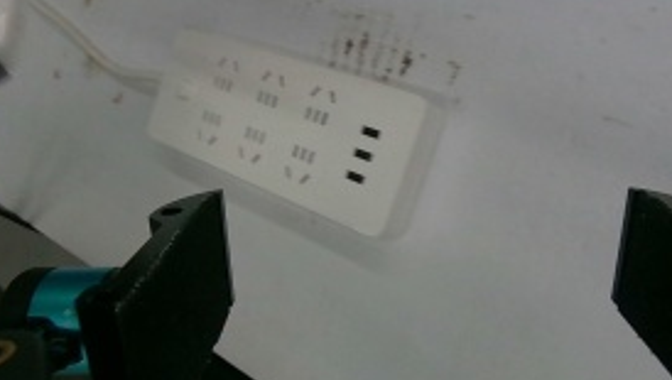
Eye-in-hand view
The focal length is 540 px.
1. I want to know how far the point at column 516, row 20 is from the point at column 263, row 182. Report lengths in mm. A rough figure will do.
approximately 185 mm
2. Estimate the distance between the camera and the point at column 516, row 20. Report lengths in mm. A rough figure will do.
approximately 306 mm
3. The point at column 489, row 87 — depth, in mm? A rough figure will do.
approximately 311 mm
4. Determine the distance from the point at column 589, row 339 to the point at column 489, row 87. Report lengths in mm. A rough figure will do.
approximately 151 mm
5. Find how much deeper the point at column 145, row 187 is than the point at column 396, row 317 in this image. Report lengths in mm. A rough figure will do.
approximately 122 mm
